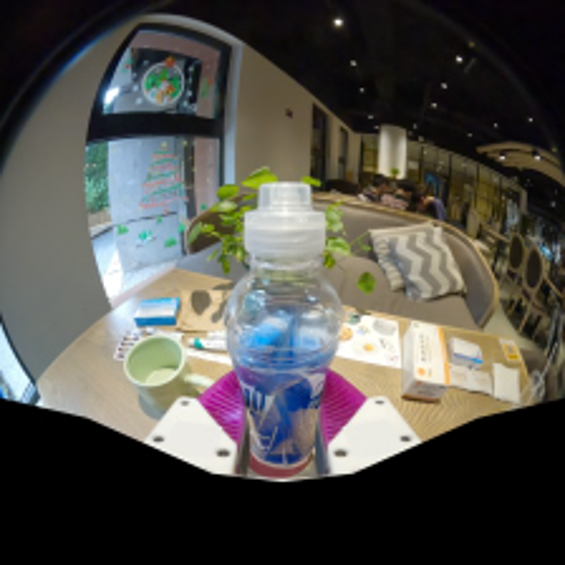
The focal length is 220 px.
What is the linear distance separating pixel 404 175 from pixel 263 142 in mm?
3749

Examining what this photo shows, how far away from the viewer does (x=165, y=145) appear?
1027 mm

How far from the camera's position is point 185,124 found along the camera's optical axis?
107.1 cm

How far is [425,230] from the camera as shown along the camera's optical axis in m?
1.06

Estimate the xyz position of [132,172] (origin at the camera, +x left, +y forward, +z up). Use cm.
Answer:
(85.0, 89.5, 60.9)

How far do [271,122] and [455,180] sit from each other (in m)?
5.24

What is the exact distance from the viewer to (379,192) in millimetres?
1852

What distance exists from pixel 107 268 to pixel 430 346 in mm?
1393

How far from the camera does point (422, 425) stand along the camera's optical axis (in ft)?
0.77

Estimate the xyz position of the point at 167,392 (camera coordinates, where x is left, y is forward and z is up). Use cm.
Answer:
(15.1, 22.9, -14.4)

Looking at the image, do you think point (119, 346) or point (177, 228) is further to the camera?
point (177, 228)

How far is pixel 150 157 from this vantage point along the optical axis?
3.171 ft

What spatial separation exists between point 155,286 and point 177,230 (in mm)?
965

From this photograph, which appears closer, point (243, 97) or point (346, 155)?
point (243, 97)

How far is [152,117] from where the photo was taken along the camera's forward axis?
795 millimetres

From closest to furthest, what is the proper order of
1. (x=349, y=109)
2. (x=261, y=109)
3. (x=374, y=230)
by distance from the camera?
1. (x=374, y=230)
2. (x=261, y=109)
3. (x=349, y=109)

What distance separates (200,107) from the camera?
45.91 inches

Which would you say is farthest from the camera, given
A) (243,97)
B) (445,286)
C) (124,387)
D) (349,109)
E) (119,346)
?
(349,109)

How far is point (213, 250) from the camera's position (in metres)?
1.24

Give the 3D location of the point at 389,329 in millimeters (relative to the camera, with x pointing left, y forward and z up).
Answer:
(-237, 445, -107)

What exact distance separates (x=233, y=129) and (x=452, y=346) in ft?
6.18

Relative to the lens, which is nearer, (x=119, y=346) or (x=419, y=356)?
(x=419, y=356)

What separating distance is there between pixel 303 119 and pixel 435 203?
2.10 meters
